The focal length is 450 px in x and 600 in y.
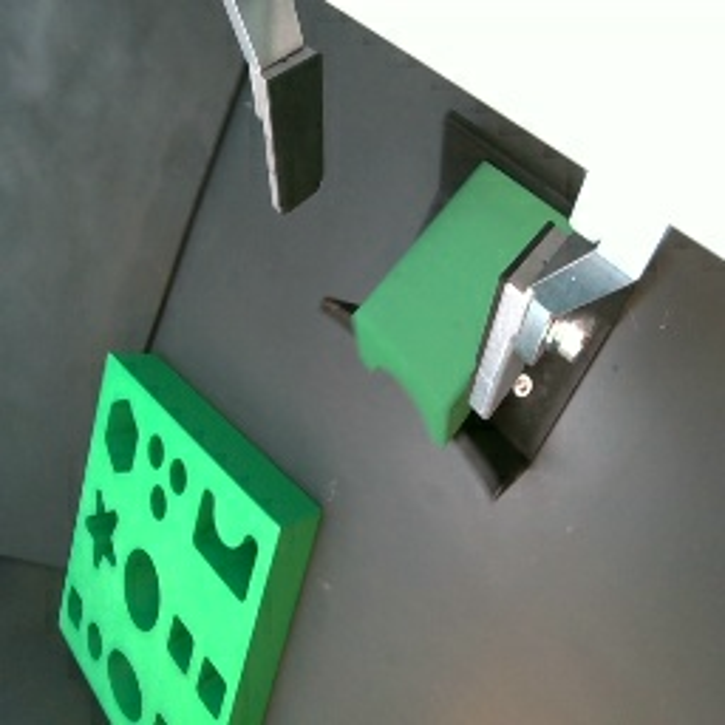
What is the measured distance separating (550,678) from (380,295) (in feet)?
0.632

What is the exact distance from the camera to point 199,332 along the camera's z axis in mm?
414

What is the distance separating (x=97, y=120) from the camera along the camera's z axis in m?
0.371

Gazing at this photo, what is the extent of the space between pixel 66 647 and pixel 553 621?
1.620 feet

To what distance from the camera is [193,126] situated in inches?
15.17

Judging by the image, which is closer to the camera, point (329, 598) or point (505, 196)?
point (505, 196)

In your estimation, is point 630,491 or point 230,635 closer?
point 630,491

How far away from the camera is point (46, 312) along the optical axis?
41.9cm

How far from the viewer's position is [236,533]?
0.317 m

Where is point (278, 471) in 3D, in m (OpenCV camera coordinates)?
(-0.060, 0.064, 0.356)

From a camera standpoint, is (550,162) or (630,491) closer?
(630,491)

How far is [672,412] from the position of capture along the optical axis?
0.733 ft

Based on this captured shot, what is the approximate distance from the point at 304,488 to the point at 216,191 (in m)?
0.217

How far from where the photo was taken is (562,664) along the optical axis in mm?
249

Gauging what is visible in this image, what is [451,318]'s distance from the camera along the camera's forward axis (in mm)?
205

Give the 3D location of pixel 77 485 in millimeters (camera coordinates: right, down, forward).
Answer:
(-306, 100, 487)

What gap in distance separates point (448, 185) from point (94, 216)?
31.7 centimetres
